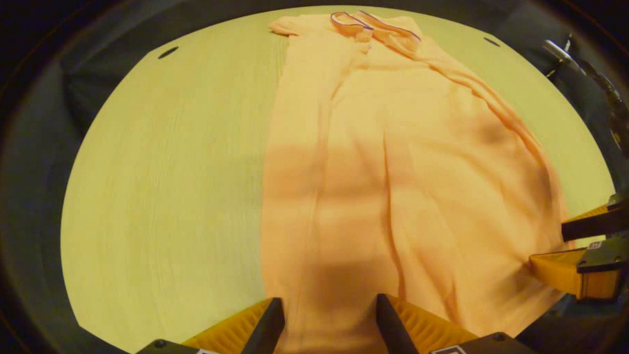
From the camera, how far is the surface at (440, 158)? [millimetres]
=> 176 millimetres
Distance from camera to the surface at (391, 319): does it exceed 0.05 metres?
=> yes
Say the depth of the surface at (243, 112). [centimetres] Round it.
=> 22 centimetres
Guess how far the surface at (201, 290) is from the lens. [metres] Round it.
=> 0.15 metres
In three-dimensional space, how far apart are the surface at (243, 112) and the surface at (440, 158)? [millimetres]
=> 199 millimetres
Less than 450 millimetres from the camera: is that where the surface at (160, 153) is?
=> yes
